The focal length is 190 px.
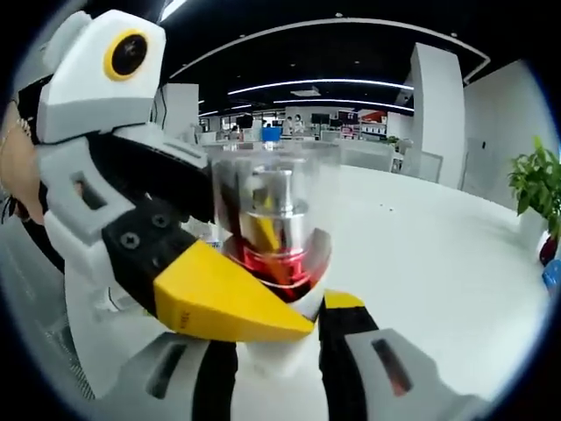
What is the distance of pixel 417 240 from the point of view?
279 mm

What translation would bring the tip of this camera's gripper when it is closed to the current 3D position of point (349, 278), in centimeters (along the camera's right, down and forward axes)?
(8.1, 3.4, 8.9)

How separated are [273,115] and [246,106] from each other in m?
0.885

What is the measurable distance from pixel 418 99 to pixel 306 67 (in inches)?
109.50

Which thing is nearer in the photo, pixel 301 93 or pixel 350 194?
pixel 350 194

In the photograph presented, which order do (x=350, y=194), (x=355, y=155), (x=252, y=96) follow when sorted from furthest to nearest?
(x=252, y=96) > (x=355, y=155) > (x=350, y=194)

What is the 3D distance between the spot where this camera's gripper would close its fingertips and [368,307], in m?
0.113

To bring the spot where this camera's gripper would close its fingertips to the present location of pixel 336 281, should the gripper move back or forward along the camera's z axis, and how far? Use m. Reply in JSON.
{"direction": "forward", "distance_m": 0.087}

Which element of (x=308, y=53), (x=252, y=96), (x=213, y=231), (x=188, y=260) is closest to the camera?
(x=188, y=260)

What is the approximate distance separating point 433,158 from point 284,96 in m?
4.891

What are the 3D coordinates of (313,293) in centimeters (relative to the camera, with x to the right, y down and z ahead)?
(1.4, 3.5, 7.1)

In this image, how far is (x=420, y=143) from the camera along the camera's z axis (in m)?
1.793

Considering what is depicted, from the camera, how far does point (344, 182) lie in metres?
0.626

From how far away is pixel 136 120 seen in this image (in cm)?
7.7

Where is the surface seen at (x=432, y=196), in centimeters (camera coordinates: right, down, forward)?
(57.1, -4.9, 50.7)

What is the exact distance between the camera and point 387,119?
439.8 cm

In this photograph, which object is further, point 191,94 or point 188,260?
point 191,94

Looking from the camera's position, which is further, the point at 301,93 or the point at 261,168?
the point at 301,93

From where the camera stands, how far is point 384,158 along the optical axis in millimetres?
967

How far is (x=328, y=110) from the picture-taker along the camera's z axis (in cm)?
476.6

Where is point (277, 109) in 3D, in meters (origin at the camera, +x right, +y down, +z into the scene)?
(-0.042, -3.082, 5.041)

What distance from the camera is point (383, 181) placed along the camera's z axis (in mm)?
652

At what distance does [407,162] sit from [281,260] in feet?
5.901

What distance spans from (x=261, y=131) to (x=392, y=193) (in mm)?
2709

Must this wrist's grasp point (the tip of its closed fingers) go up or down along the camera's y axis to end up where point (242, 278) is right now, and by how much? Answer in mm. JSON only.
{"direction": "up", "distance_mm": 35}

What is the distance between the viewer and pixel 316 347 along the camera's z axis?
13.3cm
